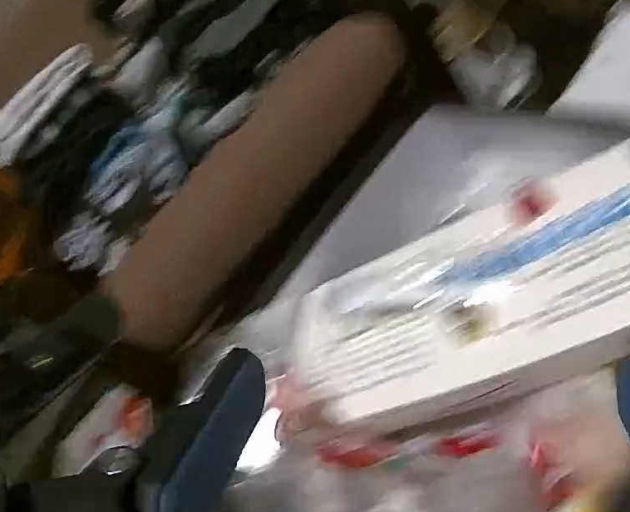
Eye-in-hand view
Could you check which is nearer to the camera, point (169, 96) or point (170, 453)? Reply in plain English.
It's point (170, 453).

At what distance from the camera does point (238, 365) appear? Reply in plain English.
Its depth is about 0.111 metres.

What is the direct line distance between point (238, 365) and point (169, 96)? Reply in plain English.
They're about 0.965 metres apart.

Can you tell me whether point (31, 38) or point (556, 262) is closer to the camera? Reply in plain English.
Should be point (556, 262).

